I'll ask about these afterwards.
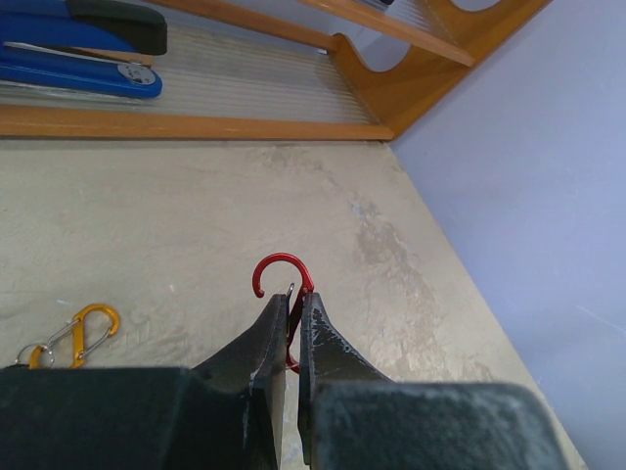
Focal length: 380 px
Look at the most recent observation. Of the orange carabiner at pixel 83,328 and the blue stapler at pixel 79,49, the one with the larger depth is the blue stapler.
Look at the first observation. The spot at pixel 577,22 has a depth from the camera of 42.2 cm.
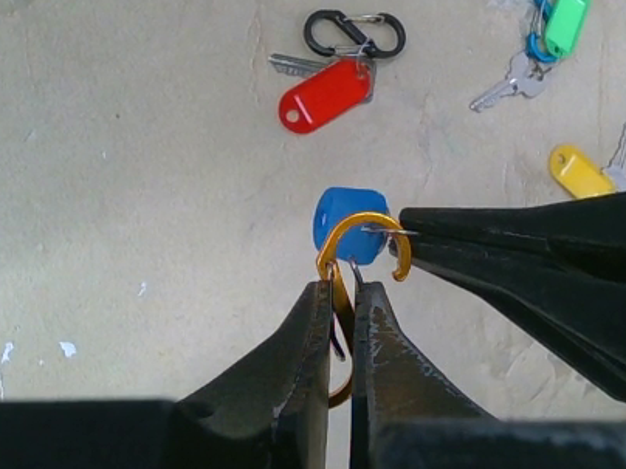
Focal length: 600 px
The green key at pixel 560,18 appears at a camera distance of 31.3 cm.
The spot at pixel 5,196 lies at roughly 25.3 cm from the camera.
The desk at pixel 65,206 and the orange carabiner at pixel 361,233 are 15.8 cm apart.
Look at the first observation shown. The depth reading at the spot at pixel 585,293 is 46.1 cm.
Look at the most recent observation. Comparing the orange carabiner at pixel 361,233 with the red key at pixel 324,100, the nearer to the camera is the orange carabiner.
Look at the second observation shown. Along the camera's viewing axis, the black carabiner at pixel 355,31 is 28.3 cm out.
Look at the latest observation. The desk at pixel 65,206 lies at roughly 26.0 cm from the camera.
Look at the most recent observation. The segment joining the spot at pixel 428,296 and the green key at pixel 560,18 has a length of 17.0 cm.
